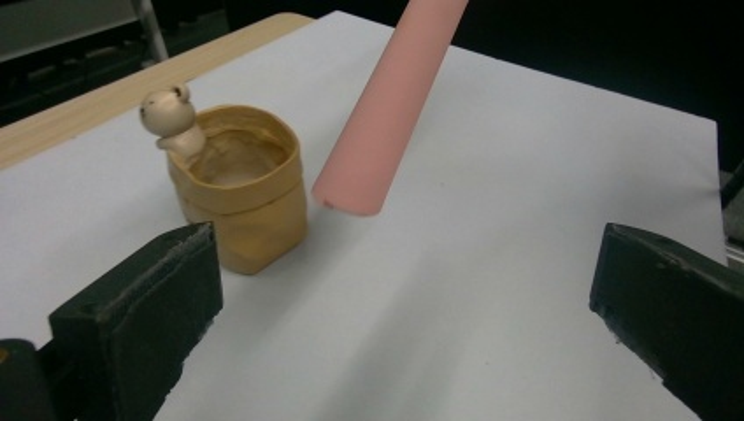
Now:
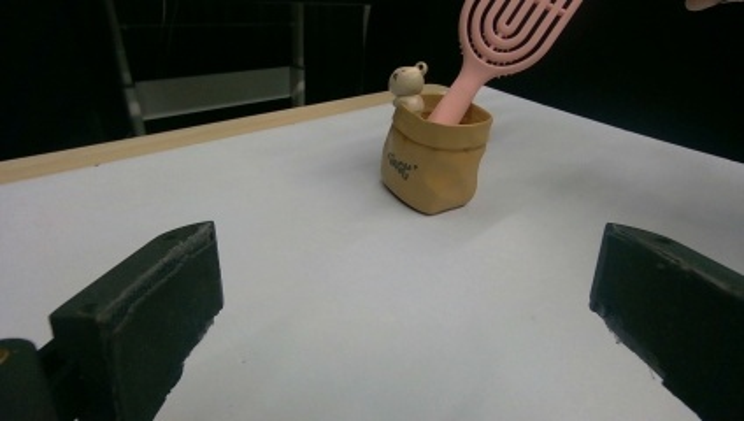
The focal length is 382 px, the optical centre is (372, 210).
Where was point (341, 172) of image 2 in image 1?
[137, 222]
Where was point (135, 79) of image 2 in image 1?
out of view
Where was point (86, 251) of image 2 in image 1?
out of view
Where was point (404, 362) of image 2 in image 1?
out of view
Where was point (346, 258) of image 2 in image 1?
hidden
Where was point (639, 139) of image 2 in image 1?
[509, 73]
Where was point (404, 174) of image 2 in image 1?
hidden
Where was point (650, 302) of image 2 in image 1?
on the gripper
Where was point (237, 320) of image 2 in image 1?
out of view
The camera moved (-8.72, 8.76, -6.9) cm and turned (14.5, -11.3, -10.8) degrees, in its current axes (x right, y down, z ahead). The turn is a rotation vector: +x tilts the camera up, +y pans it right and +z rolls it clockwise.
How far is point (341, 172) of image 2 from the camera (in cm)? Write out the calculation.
In image 1: (137, 222)
Lens distortion: small
With the camera's turn undone = (137, 222) rotated by (-14.5, 11.3, 10.8) degrees = (219, 280)
Disparity in x = 219 − 341 = -122 px
Pixels from centre = 219 − 372 = -153 px
Depth = (focal length × move right − pixels from centre × move ahead) / disparity = (382 × (-8.72) − (-153) × (-6.9)) / (-122) = (-3331.04 − 1055.7) / (-122) = -4386.74 / (-122) = 36.0 cm
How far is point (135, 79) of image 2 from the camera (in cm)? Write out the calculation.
In image 1: out of view, so can't triangulate
Estimated depth ≈ 146.0 cm
